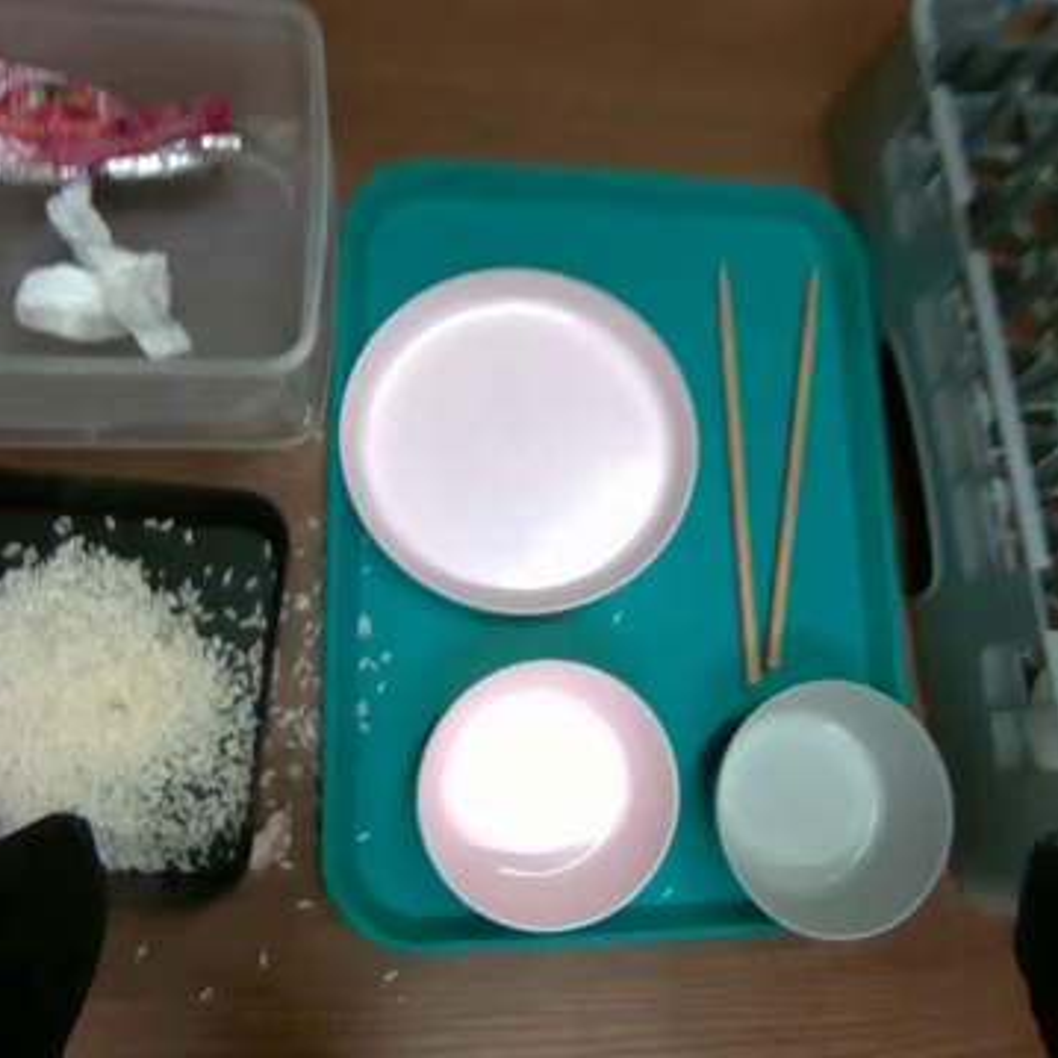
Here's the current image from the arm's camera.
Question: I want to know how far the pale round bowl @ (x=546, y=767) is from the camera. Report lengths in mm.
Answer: 471 millimeters.

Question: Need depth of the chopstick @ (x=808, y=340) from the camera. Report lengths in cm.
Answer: 55.5 centimeters.

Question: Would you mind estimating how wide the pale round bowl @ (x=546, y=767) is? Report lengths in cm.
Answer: 11.9 centimeters.

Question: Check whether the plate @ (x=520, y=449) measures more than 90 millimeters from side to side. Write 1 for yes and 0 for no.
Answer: 1

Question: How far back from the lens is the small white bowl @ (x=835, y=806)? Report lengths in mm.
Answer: 501 millimeters.

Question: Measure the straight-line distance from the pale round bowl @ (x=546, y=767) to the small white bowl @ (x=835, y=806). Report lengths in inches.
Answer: 6.2 inches.

